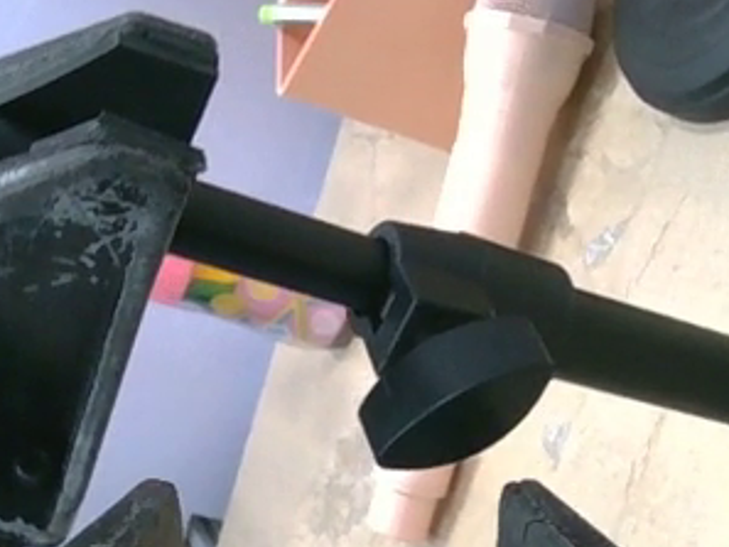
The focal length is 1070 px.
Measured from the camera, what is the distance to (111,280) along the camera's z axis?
0.147 metres

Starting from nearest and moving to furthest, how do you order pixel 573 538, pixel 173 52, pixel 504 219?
pixel 573 538 < pixel 173 52 < pixel 504 219

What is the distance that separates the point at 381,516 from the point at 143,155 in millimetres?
316

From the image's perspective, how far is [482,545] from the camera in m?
0.394

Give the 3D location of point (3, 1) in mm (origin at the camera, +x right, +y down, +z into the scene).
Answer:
(-211, -157, 639)

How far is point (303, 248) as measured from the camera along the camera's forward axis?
0.526ft

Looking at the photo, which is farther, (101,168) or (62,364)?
(62,364)

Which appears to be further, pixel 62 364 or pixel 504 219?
pixel 504 219

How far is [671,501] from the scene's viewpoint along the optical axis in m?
0.308

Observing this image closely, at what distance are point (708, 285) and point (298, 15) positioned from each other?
9.89 inches

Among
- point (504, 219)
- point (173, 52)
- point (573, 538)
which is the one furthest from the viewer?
point (504, 219)

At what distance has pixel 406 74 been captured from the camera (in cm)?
47.6

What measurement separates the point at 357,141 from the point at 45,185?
515 millimetres

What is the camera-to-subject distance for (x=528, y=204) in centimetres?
43.2

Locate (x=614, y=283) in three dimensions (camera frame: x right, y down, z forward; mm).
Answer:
(85, 4, 366)

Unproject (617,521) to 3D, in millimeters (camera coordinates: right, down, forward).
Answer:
(79, 78, 328)

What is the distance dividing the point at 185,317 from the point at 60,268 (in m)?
0.563

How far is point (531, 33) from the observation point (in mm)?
399

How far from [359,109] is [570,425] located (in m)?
0.193

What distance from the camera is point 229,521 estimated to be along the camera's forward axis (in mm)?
679

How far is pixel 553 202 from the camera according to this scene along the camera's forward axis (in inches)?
16.45

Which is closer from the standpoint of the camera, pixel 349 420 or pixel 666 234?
pixel 666 234

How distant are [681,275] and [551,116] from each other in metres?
0.104
